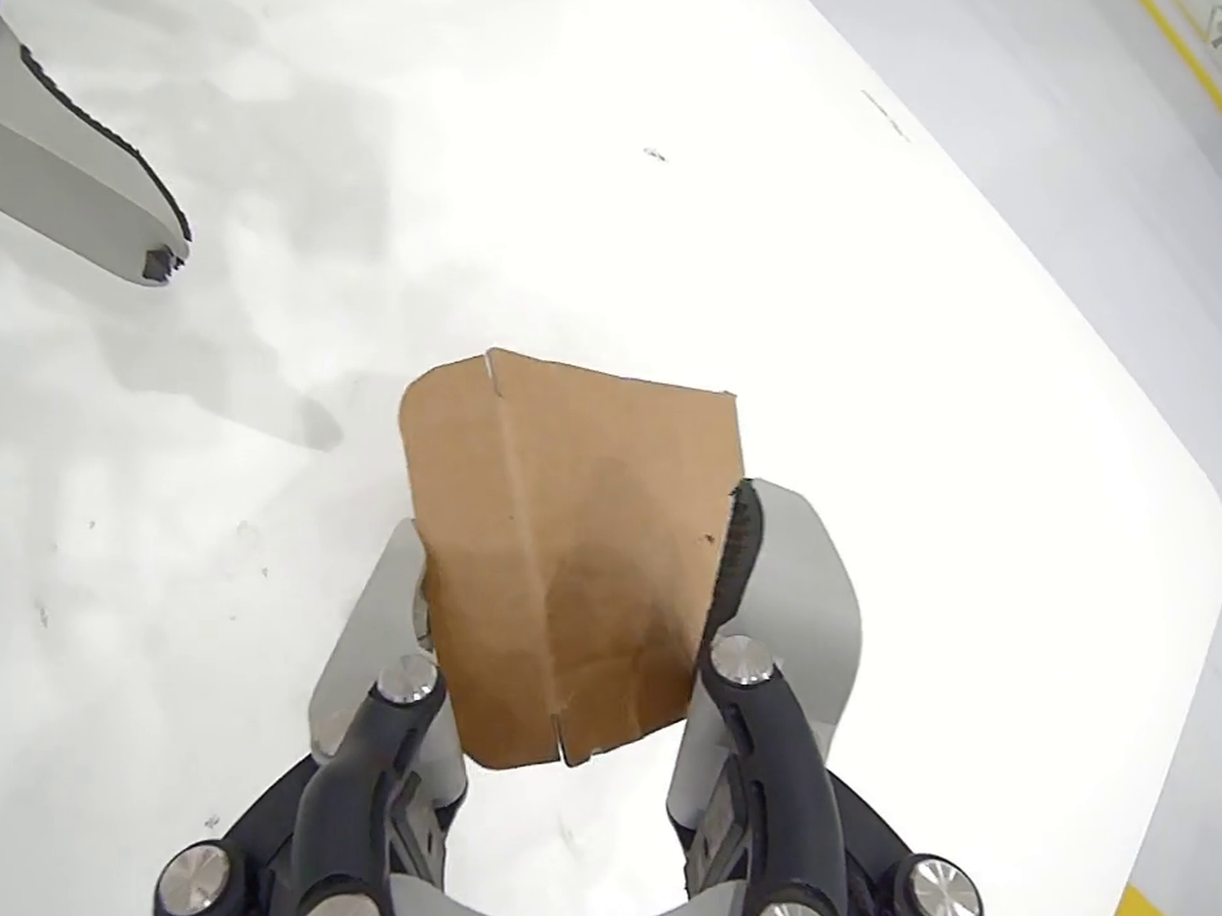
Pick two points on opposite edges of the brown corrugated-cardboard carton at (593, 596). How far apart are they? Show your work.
Physical span: about 7.6 cm
Edge pixels: (560, 365), (615, 747)
Span in pixels = sqrt((615 - 560)^2 + (747 - 365)^2) = 386 px
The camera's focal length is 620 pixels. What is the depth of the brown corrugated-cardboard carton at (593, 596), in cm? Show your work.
Distance = focal length * physical span / span in pixels = 620 * 7.6 / 386 = 12.2 cm
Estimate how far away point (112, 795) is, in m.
0.187
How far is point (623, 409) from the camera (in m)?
0.136
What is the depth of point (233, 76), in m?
0.222
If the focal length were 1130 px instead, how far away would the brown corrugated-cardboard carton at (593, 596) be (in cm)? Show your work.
Distance = focal length * physical span / span in pixels = 1130 * 7.6 / 386 = 22.2 cm
